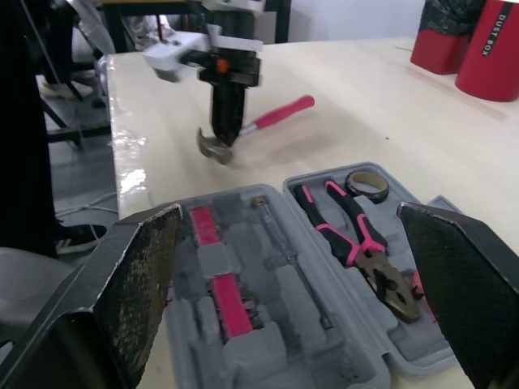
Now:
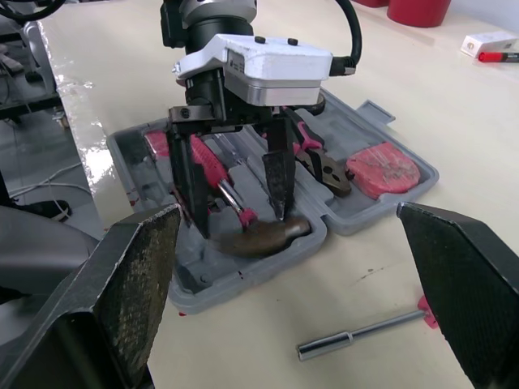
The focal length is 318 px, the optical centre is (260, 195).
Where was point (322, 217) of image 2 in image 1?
[383, 356]
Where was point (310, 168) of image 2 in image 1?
[370, 280]
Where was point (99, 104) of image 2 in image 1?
[149, 162]
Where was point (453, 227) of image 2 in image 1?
on the gripper
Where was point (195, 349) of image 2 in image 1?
out of view
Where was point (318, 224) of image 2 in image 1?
[379, 368]
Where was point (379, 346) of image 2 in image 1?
out of view
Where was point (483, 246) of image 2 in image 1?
on the gripper
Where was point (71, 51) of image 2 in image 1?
[132, 101]
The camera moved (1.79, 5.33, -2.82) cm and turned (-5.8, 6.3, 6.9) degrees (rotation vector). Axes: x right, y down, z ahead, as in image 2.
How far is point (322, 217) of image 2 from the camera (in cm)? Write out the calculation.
Same point in image 1: (383, 356)
Lens distortion: small
With the camera's turn undone = (383, 356) rotated by (5.8, -6.3, -6.9) degrees = (355, 300)
Shift in y = 300 - 217 = 83 px
Pixels from centre = 300 - 195 = 105 px
Depth = (focal length * move down - pixels from centre * move ahead) / shift = (318 * 5.33 - 105 * (-2.82)) / 83 = (1694.94 - (-296.1)) / 83 = 1991.04 / 83 = 24.0 cm
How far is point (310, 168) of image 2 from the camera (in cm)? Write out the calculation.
Same point in image 1: (370, 280)
Lens distortion: small
With the camera's turn undone = (370, 280) rotated by (5.8, -6.3, -6.9) degrees = (337, 233)
Shift in y = 233 - 168 = 65 px
Pixels from centre = 233 - 195 = 38 px
Depth = (focal length * move down - pixels from centre * move ahead) / shift = (318 * 5.33 - 38 * (-2.82)) / 65 = (1694.94 - (-107.16)) / 65 = 1802.1 / 65 = 27.7 cm
